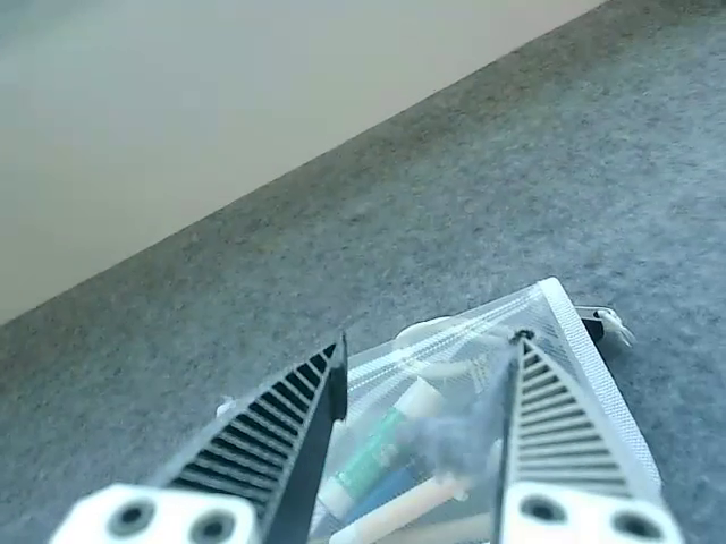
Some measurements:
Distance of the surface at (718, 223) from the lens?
30.4 centimeters
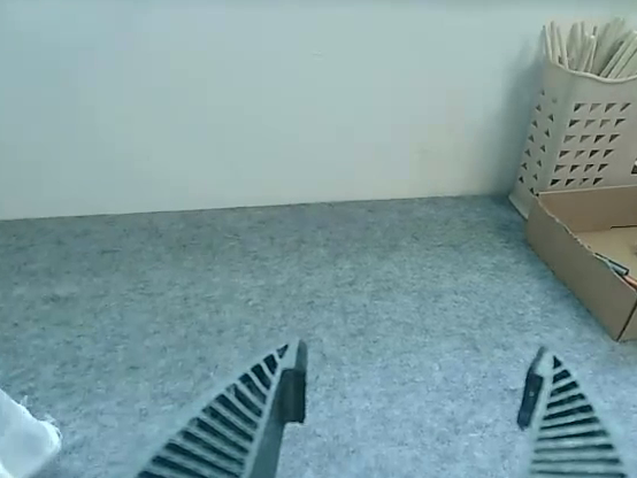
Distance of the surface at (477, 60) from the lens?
50.0 centimeters
